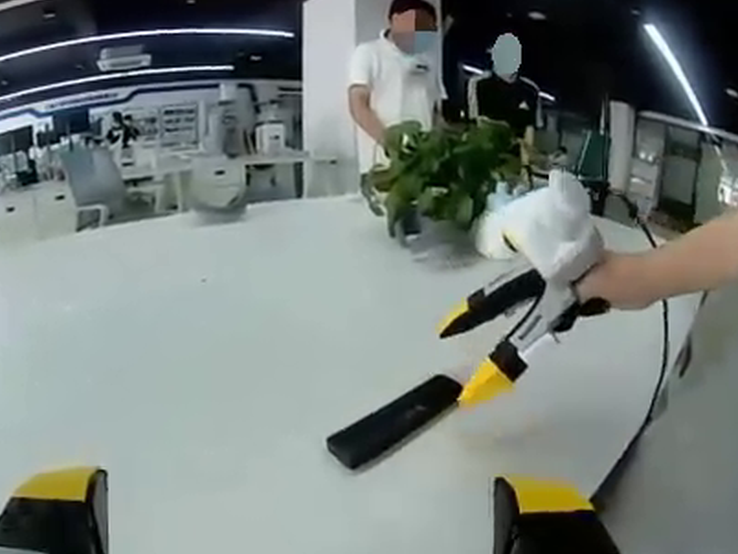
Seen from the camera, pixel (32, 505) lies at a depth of 0.06 m.
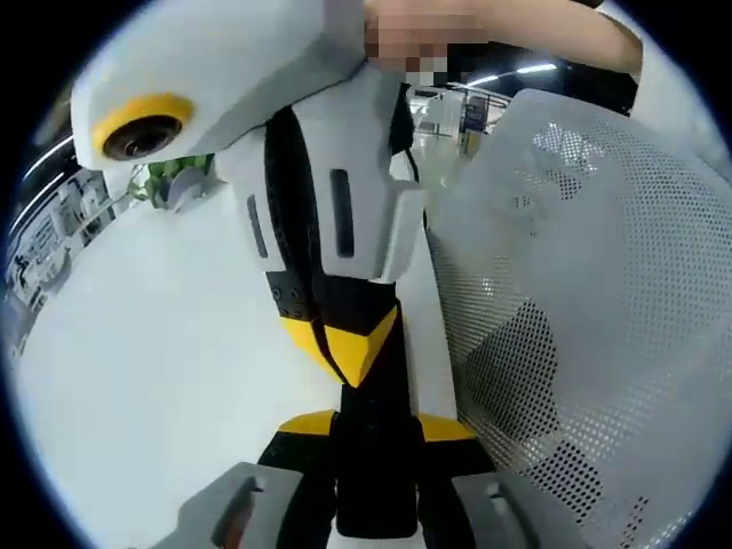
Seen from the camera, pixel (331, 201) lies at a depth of 0.06 m.
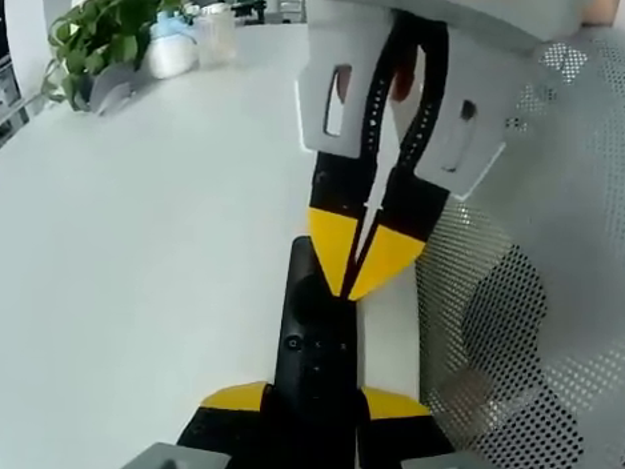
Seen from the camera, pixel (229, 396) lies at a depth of 0.08 m.
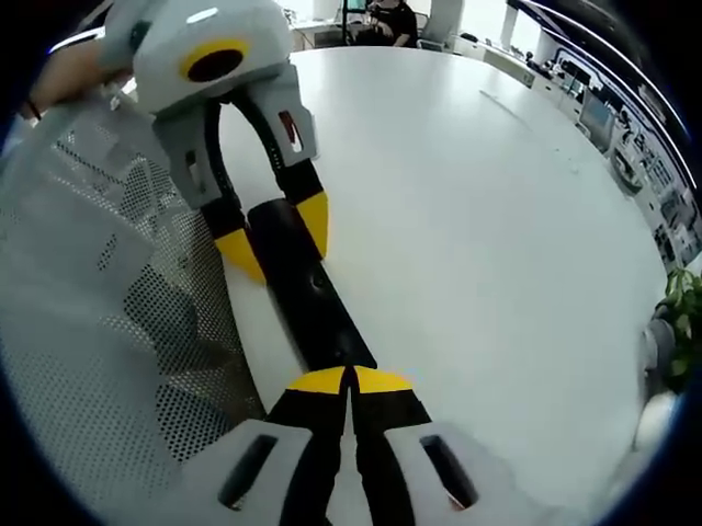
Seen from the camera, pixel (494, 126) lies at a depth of 0.29 m.
